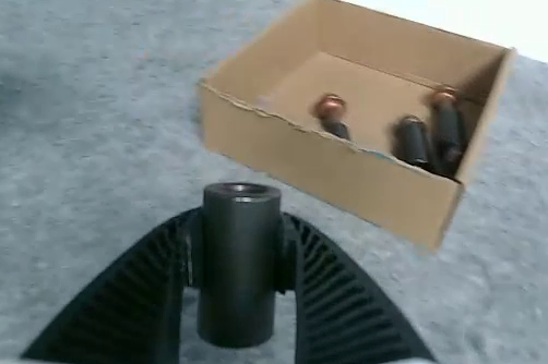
Question: How much is the width of the dark sleeve? A rough figure will do. Write numbers in words.
Answer: one inch

Question: Which of the two, the dark sleeve or the box, is further from the camera?
Answer: the box

